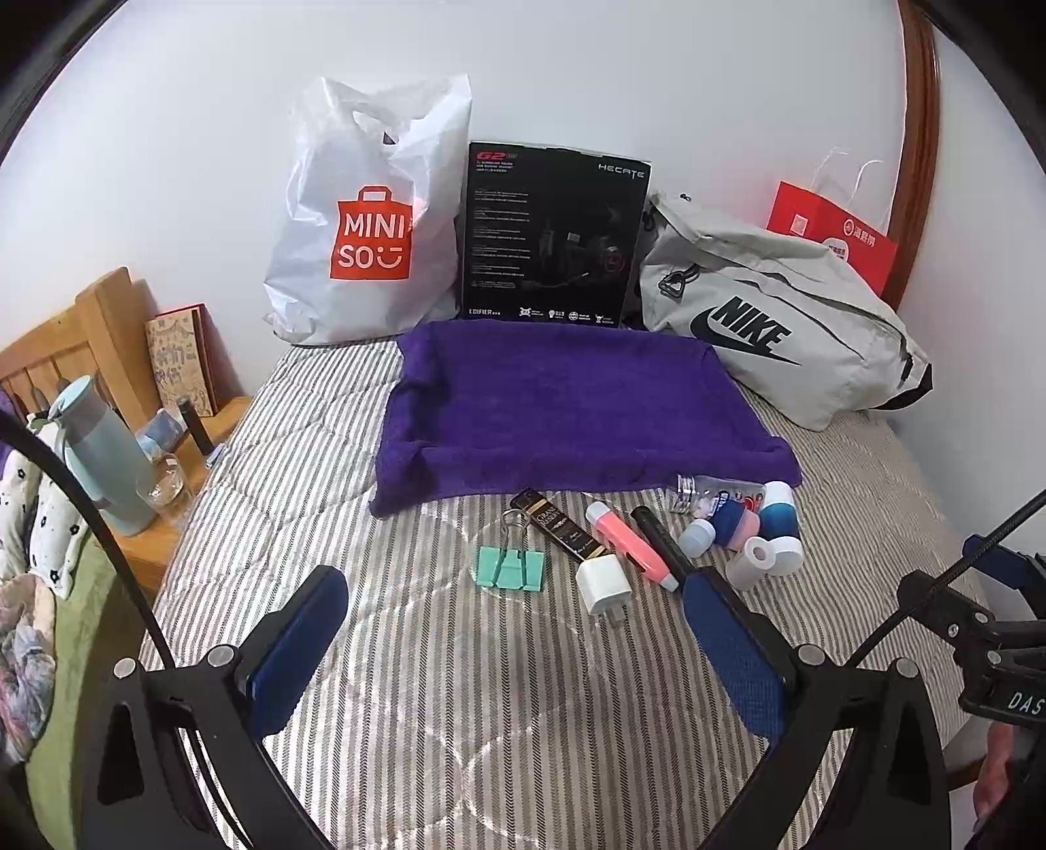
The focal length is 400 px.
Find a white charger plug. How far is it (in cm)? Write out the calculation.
Pixel: (603, 584)
Edges: (580, 598), (628, 582)
Size in the image = sqrt((628 - 580)^2 + (598 - 582)^2) = 51 px
Real size ≈ 3.1 cm
Distance from the camera = focal length * real size / size in the image = 400 * 3.1 / 51 = 24.3 cm
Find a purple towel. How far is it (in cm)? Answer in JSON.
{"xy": [563, 412], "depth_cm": 37.6}
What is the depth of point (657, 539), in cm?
27.2
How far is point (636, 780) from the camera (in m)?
0.162
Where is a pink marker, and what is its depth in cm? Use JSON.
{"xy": [622, 540], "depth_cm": 27.3}
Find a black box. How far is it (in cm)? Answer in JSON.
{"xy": [553, 242], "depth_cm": 43.0}
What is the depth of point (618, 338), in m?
0.442
